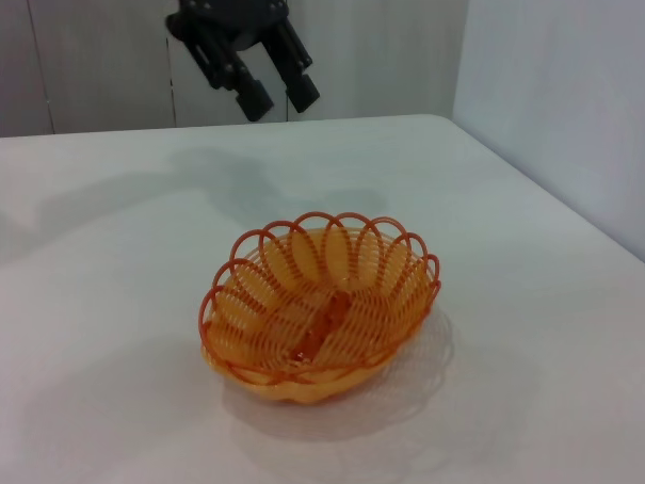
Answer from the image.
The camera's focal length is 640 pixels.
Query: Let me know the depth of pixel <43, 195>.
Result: 622 mm
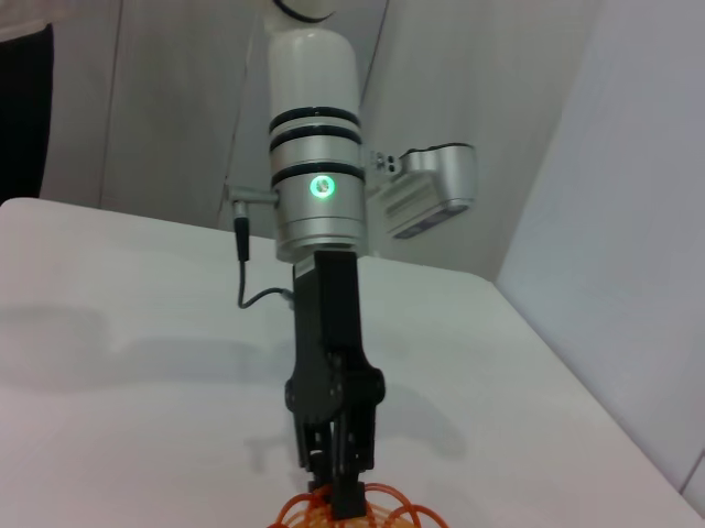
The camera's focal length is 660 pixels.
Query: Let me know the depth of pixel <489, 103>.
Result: 1215 mm
